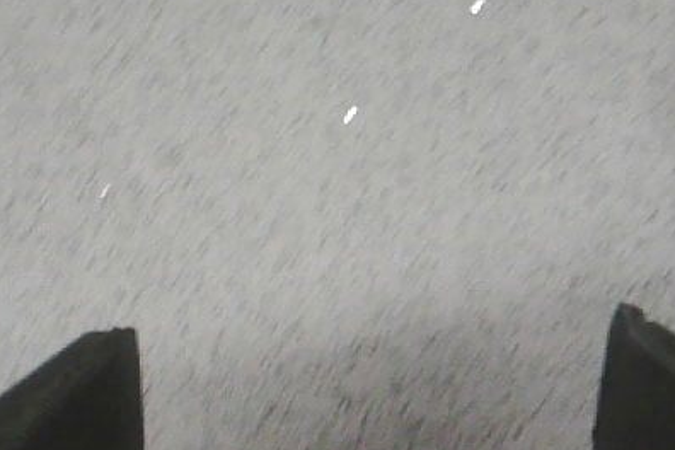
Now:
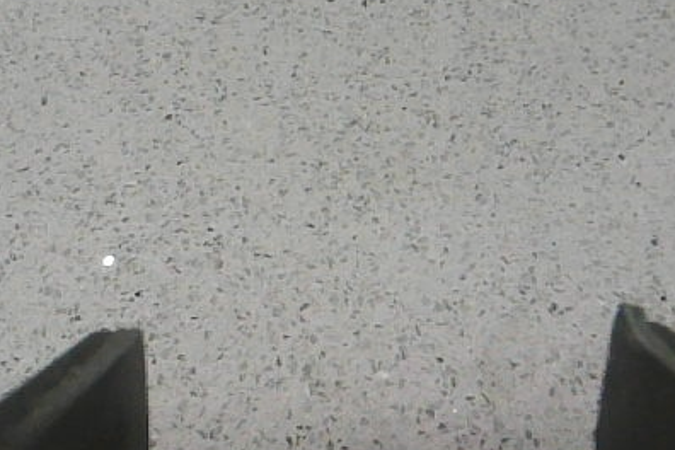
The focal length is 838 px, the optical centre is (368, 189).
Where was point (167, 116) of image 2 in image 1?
hidden
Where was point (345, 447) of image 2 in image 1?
out of view
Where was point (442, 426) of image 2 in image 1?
out of view
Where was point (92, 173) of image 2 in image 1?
out of view
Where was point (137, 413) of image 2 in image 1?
on the gripper
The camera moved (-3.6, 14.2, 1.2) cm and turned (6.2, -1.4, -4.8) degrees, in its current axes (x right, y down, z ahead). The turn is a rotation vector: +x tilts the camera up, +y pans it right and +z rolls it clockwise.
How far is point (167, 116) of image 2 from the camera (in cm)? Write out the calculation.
In image 1: hidden, so can't triangulate
Depth by eye ≈ 30.7 cm
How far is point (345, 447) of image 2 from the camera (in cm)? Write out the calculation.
In image 1: out of view, so can't triangulate
Depth by eye ≈ 24.2 cm
